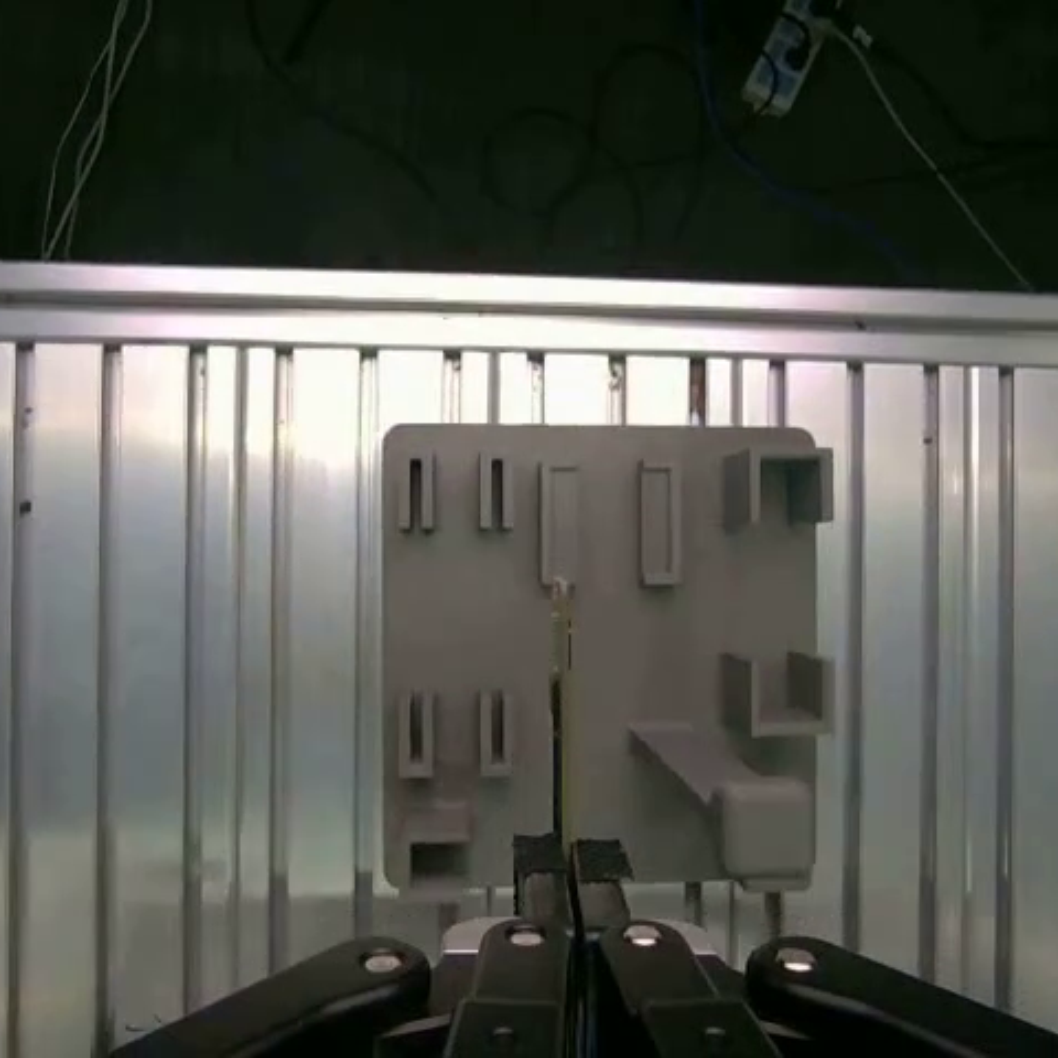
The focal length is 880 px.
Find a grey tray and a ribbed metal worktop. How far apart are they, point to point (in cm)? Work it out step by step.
Grey tray: at (470, 640), depth: about 40.9 cm
Ribbed metal worktop: at (139, 664), depth: about 40.5 cm
Gap across the image: about 15.4 cm
Depth gap = 40.9 - 40.5 = 0.4 cm
Distance = sqrt(gap across the image^2 + depth gap^2) = sqrt(15.4^2 + 0.4^2) = 15.4 cm
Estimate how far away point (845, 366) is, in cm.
43.2
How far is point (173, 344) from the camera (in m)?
0.411
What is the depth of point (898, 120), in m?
1.312
